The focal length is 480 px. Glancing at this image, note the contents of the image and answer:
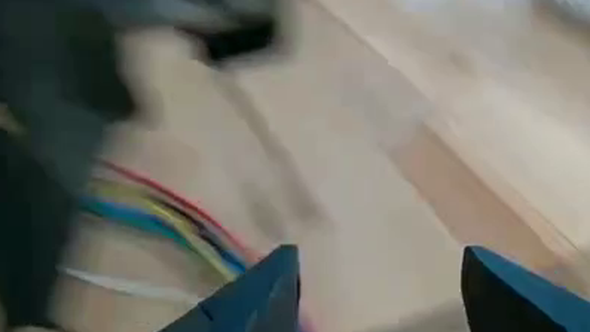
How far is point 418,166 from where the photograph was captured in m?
0.23

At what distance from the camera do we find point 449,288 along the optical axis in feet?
0.60

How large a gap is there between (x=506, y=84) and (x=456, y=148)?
0.194ft

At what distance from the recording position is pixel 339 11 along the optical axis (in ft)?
1.16

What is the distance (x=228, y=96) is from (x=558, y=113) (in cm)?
19.0

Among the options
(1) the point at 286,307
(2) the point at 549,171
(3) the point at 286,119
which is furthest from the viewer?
(3) the point at 286,119

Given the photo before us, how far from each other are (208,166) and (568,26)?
235 mm

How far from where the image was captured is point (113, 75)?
149mm

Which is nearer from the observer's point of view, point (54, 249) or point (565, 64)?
point (54, 249)

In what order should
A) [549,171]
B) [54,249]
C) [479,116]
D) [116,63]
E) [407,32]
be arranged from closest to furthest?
1. [54,249]
2. [116,63]
3. [549,171]
4. [479,116]
5. [407,32]

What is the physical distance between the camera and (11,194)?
0.12 meters

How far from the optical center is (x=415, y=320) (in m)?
0.18

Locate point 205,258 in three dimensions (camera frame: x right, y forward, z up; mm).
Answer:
(-40, 220, -42)

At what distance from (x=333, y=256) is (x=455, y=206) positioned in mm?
59

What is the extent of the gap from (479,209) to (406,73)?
0.11m

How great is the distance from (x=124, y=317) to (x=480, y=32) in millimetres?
260

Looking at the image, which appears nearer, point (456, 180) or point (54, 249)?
point (54, 249)

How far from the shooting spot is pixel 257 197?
240 mm

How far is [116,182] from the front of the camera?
10.57 inches

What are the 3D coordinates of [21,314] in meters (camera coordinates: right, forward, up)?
(-0.063, 0.115, -0.034)

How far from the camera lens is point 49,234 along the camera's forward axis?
0.406ft

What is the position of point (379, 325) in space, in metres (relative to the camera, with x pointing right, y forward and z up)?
(0.032, 0.180, -0.061)

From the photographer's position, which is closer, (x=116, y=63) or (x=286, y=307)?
(x=286, y=307)
